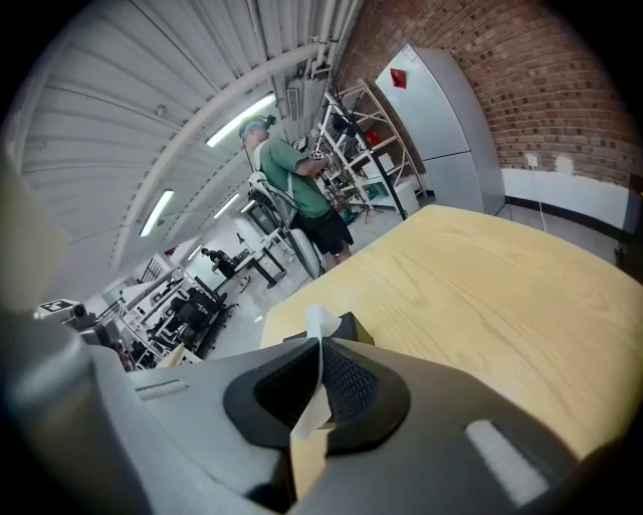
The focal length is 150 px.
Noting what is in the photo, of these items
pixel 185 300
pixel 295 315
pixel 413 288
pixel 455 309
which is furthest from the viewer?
pixel 185 300

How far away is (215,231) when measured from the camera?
16.656 ft

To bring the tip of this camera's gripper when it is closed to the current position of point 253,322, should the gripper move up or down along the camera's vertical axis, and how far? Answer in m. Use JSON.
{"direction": "down", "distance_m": 0.943}

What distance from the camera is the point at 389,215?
2278 millimetres

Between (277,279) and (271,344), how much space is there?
9.491 feet

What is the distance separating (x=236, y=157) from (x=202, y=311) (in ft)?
12.539

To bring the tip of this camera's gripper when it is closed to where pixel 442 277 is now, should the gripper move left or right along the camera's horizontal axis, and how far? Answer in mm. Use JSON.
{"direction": "right", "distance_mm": 202}

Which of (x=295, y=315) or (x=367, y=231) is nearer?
(x=295, y=315)

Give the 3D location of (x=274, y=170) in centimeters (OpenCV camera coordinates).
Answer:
(-28.3, -55.2, 81.3)

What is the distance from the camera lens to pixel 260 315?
7.736ft

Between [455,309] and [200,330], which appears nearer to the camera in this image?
[455,309]

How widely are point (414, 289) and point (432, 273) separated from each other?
0.044m

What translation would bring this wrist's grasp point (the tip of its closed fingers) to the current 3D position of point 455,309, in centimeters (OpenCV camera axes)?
(18.5, 1.0, 5.2)

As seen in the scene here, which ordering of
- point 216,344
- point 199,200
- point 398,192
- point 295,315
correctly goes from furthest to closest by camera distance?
point 199,200, point 216,344, point 398,192, point 295,315

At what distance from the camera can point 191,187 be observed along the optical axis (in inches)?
104.49

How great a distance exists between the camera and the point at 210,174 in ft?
9.362

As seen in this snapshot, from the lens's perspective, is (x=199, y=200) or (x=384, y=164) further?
(x=199, y=200)

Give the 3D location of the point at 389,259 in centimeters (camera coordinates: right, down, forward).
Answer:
(15.1, -0.7, 32.2)

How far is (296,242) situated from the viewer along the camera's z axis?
1.014 meters

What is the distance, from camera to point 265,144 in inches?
29.48

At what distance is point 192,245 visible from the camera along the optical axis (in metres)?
4.722

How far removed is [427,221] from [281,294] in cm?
247.7

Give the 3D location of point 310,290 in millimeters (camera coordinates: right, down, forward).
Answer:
(-30, 78, 415)

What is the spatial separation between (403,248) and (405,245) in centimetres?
1.2

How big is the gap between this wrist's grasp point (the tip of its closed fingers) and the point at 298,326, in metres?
0.242

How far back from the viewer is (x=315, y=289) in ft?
1.330

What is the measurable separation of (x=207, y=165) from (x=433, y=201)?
4244 millimetres
